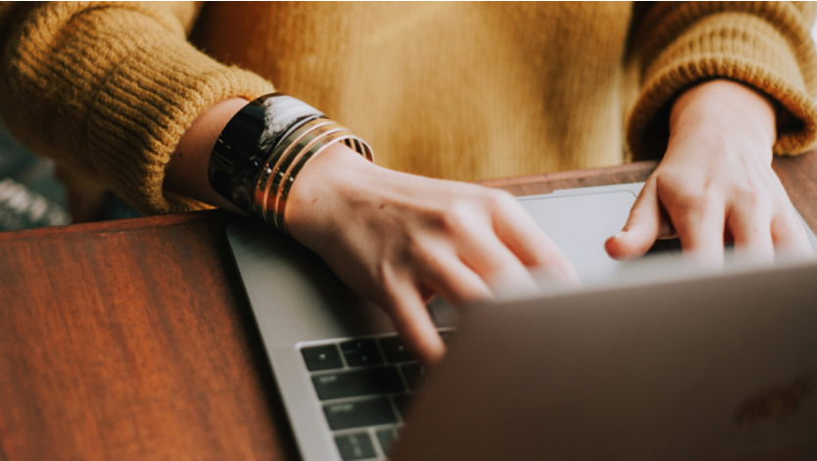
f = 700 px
What depth does the camera see the keyboard key seen at (358, 383) at (centimeters)? Number only. Answer: 28.6
What's nearer the camera in this picture, the surface at (465, 343) or the black leather cuff bracelet seen at (272, 152)? Answer: surface at (465, 343)
In this picture, how far from the camera is the surface at (194, 267) (centimeters)? Number only. Answer: 33.0
Estimate depth: the surface at (144, 325). (in centimeters) Number only. Answer: 30.2
